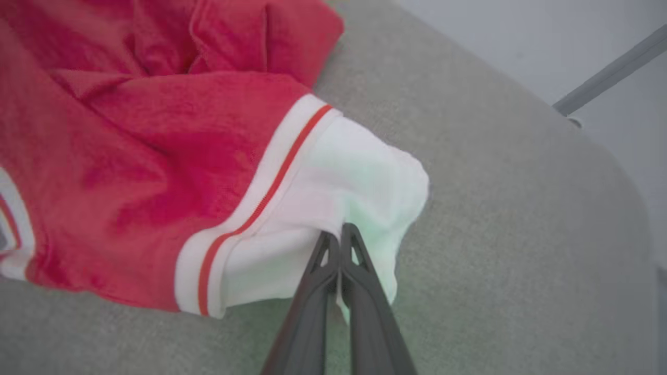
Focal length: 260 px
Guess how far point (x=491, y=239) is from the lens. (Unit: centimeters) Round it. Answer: 19 cm
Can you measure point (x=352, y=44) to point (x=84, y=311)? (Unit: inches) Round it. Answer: 10 in
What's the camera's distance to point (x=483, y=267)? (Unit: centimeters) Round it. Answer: 18 cm
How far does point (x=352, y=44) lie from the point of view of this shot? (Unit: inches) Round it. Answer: 9 in
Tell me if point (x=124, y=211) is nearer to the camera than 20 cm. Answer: yes
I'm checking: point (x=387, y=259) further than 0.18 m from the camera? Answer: no
